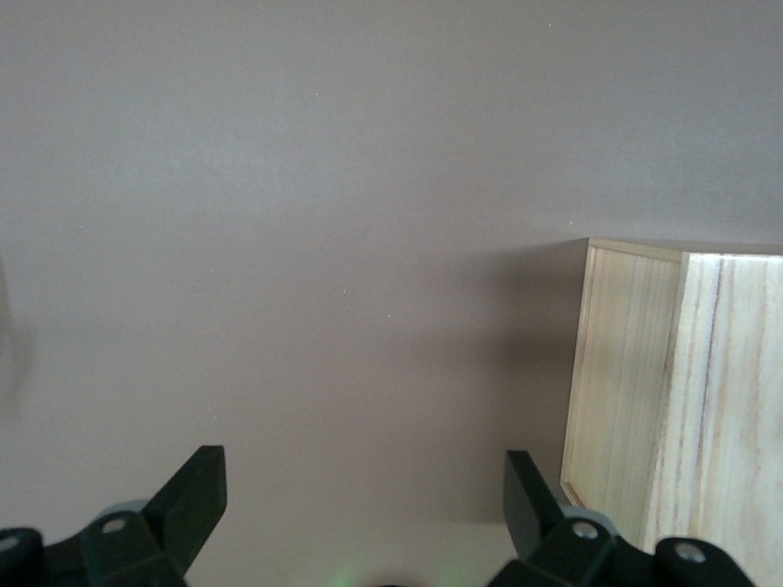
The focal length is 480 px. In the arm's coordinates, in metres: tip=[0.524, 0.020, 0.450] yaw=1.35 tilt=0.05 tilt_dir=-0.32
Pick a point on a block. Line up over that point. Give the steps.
Block: at (675, 433)
Going straight down, the gripper lands at: (389, 296)
Offset right in the image ~ 0.261 m
Offset up in the image ~ -0.099 m
Image right, in the arm's axes = (cos(yaw), sin(yaw)) = (cos(1.35), sin(1.35)) = (0.219, 0.976)
Image up, in the arm's axes = (-sin(yaw), cos(yaw)) = (-0.976, 0.219)
Move = offset right * image right + offset up * image up = 0.261 * (0.219, 0.976) + (-0.099) * (-0.976, 0.219) = (0.154, 0.233) m
Target = tip + move = (0.524, 0.020) + (0.154, 0.233) = (0.678, 0.253) m
Length of the move = sqrt(0.154**2 + 0.233**2) = 0.279 m
Lined up to begin with (within 0.02 m)? 0.279 >= 0.02, so no
